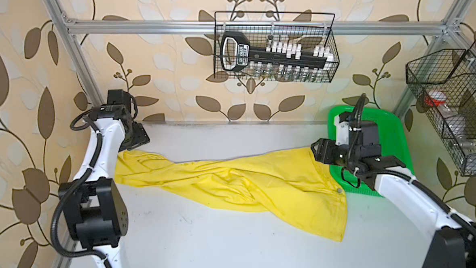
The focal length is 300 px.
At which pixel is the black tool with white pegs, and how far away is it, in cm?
(237, 53), 85.8 cm
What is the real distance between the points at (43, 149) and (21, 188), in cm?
13.8
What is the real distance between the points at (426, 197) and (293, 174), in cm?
52.3
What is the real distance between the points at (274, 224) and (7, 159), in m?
0.755
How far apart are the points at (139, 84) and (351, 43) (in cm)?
76.3
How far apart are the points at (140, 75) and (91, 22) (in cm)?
22.6
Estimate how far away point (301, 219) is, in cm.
93.7
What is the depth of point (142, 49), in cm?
100.8
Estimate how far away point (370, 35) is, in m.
0.983
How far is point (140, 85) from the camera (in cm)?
112.3
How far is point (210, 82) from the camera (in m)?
1.109
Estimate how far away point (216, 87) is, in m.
1.129
